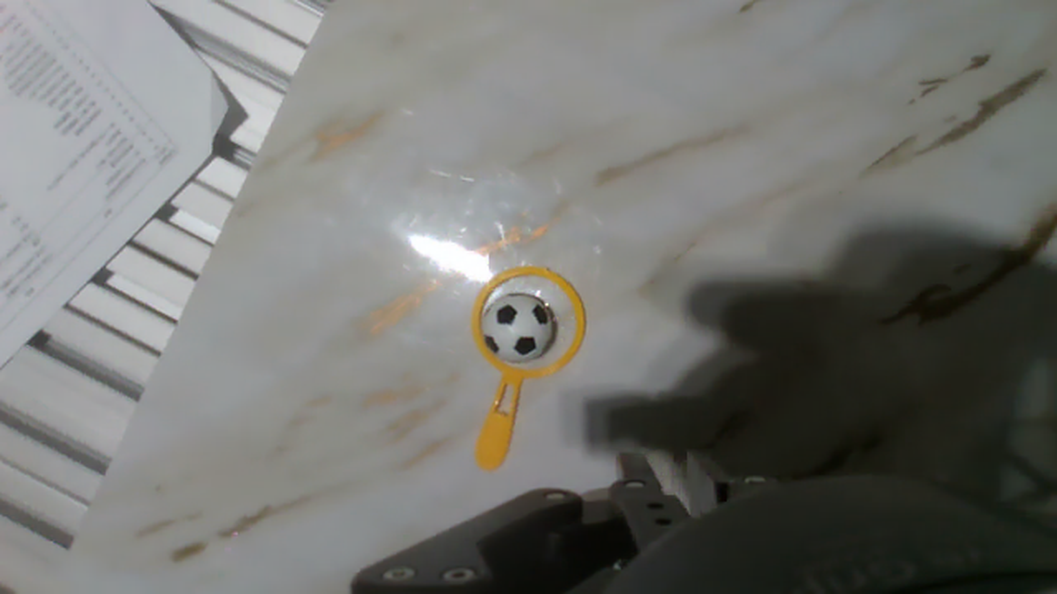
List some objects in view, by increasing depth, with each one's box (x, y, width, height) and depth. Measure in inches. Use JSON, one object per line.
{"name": "small soccer ball", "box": [482, 294, 75, 69], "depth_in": 14.3}
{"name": "white printed paper", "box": [0, 0, 223, 365], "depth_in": 15.6}
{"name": "yellow magnifying glass", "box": [471, 266, 115, 204], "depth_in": 15.7}

